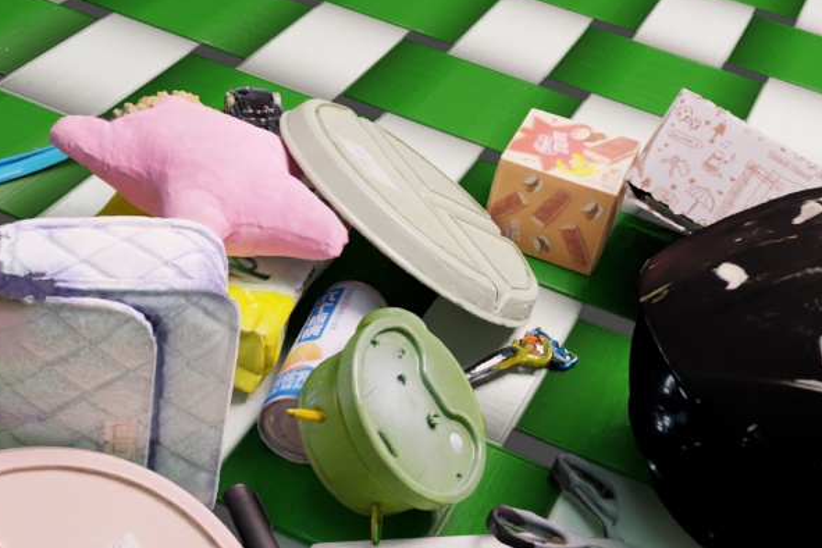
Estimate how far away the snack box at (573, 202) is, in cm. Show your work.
Edge pixels: (579, 121), (535, 258)
Real size ≈ 11.4 cm
Size in pixels = √((579 - 535)² + (258 - 121)²) = 144 px
Focal length ≈ 1280 px
Distance = focal length × real size / size in pixels = 1280 × 11.4 / 144 = 101.3 cm
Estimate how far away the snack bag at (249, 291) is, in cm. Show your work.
Edge pixels: (98, 211), (307, 285)
Real size ≈ 15.6 cm
Size in pixels = √((307 - 98)² + (285 - 211)²) = 222 px
Distance = focal length × real size / size in pixels = 1280 × 15.6 / 222 = 89.9 cm
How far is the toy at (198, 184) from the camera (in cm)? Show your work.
Edge pixels: (63, 117), (339, 254)
Real size ≈ 20.3 cm
Size in pixels = √((339 - 63)² + (254 - 117)²) = 308 px
Distance = focal length × real size / size in pixels = 1280 × 20.3 / 308 = 84.4 cm
